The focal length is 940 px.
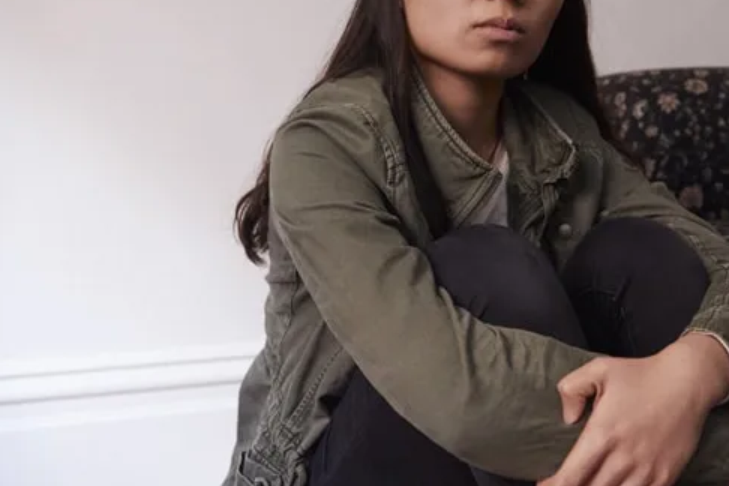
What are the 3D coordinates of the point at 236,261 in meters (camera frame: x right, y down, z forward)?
(-0.19, 0.03, 1.44)

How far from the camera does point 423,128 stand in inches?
32.1

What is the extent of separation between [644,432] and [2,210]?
3.30 ft

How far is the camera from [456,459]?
698mm

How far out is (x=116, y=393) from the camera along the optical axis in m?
1.40

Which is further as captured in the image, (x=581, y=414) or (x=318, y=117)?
(x=318, y=117)

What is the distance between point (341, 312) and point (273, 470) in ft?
0.58

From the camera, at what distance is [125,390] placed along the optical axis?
1.40 metres

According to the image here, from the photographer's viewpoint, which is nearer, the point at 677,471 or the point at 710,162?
the point at 677,471

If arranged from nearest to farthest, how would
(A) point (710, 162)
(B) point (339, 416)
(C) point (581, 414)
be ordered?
(C) point (581, 414), (B) point (339, 416), (A) point (710, 162)

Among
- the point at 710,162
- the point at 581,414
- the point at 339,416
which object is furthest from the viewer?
the point at 710,162

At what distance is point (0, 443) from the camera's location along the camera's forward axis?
138 cm

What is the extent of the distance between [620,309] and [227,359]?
2.57 feet

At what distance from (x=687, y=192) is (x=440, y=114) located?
622mm

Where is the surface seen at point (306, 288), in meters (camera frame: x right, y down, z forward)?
(-0.05, 0.04, 0.77)

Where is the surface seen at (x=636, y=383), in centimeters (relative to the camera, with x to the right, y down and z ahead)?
(19, 10, 63)

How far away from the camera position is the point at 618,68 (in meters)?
1.59

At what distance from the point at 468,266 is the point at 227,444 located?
0.85 m

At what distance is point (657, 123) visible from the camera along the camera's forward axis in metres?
1.29

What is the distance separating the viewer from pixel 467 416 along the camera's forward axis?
62cm

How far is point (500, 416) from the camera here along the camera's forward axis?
2.03 feet

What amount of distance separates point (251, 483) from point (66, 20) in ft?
2.61
